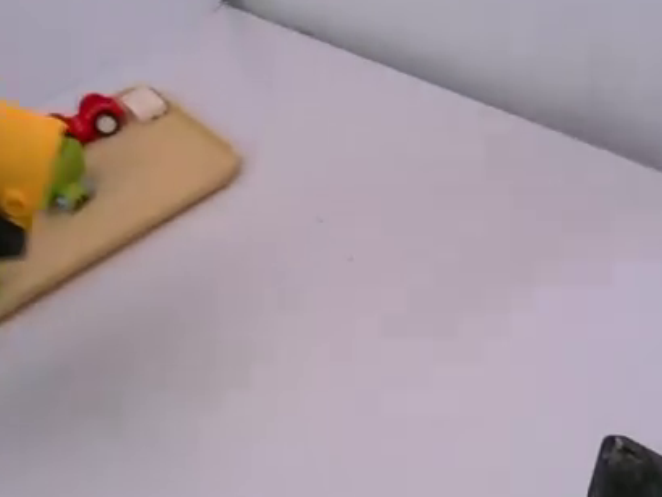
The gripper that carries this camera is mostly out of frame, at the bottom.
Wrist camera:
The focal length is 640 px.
- Distance of the yellow curved block at pixel (4, 146) from the gripper fingertips?
A: 2.7 inches
B: 1.8 inches
C: 4.2 inches
D: 6.4 inches
- D
